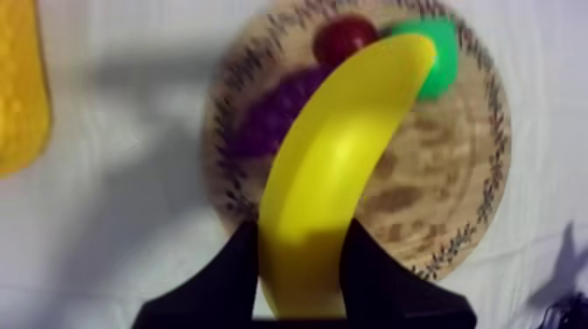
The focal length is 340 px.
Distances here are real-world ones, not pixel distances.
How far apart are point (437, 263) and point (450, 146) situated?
0.426 feet

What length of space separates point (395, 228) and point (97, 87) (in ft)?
1.101

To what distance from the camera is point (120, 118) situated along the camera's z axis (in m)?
0.295

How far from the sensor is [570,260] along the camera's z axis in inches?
15.22

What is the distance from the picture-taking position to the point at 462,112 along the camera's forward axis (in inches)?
12.98

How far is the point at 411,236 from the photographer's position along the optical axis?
341 mm

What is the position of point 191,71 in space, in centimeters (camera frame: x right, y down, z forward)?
(-9.5, -8.9, 29.7)

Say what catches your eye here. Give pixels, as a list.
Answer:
- yellow toy banana (341, 166)

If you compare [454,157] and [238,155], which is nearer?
[238,155]

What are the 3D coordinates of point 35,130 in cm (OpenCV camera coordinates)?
(-24.2, -3.4, 24.8)

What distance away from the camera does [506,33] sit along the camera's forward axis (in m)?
0.328

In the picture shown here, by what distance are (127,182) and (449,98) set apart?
0.340 m

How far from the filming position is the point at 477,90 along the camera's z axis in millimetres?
326

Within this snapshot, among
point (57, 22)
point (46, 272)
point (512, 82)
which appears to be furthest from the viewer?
point (512, 82)

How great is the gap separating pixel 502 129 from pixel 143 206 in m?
0.398

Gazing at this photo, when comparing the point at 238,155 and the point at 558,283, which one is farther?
the point at 558,283

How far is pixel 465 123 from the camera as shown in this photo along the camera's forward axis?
0.332m

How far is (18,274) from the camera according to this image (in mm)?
296
